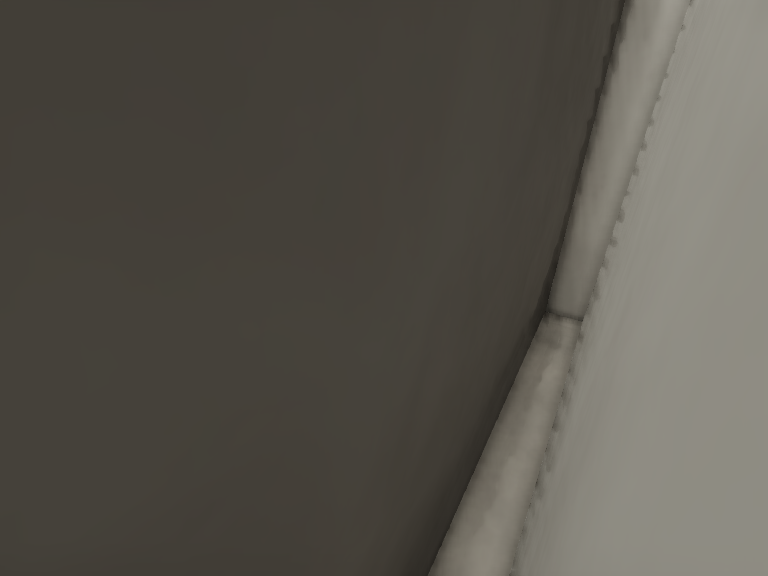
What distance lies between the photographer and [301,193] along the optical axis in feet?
0.533

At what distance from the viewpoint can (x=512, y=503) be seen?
35.11 inches

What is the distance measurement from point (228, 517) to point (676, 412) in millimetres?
199

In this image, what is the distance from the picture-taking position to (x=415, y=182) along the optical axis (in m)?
0.250

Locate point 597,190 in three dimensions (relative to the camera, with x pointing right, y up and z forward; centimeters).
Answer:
(75.0, 34.3, 123.0)

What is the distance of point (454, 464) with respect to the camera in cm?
68.3

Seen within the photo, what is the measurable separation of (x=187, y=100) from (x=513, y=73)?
359mm

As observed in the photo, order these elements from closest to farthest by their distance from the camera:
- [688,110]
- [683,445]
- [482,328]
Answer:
[683,445] → [688,110] → [482,328]

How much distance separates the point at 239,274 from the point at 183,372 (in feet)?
0.143

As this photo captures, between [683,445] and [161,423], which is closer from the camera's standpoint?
[683,445]

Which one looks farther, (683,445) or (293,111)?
(293,111)

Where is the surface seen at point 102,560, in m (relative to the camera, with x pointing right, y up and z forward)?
(-0.104, -0.100, 0.129)

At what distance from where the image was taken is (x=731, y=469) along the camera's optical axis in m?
0.058

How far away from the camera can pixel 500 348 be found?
77.7 centimetres

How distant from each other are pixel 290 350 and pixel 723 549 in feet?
0.547

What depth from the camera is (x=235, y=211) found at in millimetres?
136

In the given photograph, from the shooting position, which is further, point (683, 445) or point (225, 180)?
point (225, 180)

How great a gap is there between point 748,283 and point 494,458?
106.8 cm

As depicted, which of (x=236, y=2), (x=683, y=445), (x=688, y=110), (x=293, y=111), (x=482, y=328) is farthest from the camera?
(x=482, y=328)

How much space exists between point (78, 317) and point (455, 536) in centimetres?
97.3

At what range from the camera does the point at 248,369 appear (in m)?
0.164

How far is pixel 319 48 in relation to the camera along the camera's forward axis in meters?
0.149

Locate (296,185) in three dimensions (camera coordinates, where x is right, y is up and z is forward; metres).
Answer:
(-0.040, 0.046, 0.159)
